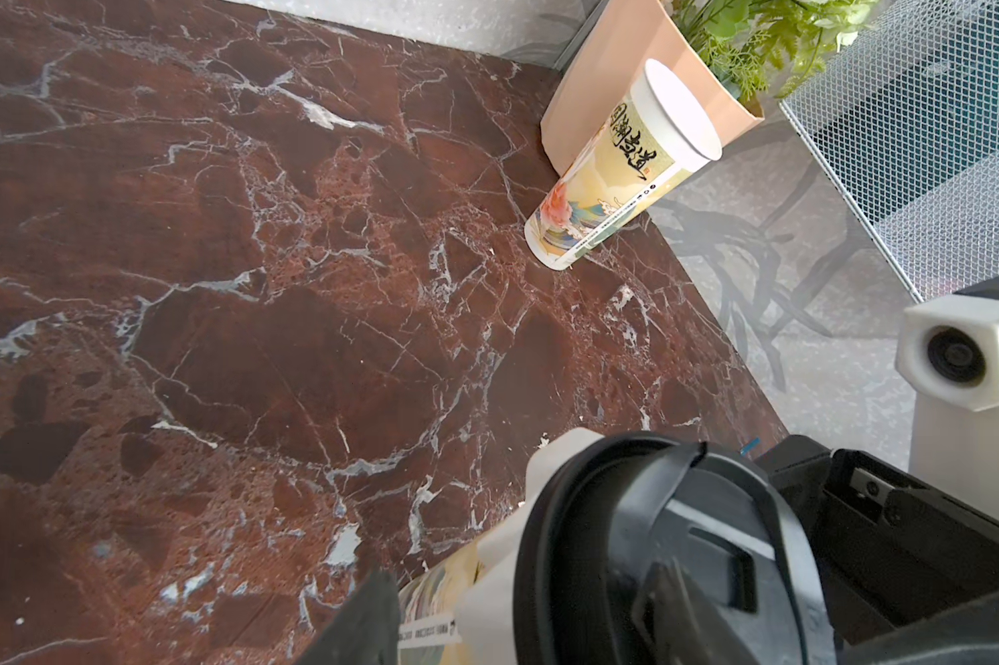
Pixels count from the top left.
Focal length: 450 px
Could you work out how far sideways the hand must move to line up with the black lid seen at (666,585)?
2.7 cm right, roughly.
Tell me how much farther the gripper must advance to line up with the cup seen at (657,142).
Still 30.0 cm.
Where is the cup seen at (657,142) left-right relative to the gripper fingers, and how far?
10.1 cm right or so.
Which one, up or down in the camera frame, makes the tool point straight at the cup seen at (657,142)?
The gripper should go up.
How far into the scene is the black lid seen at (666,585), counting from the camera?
I'd say 8.6 cm.
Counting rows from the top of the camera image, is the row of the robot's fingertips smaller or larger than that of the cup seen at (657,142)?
The row number is larger for the robot's fingertips.
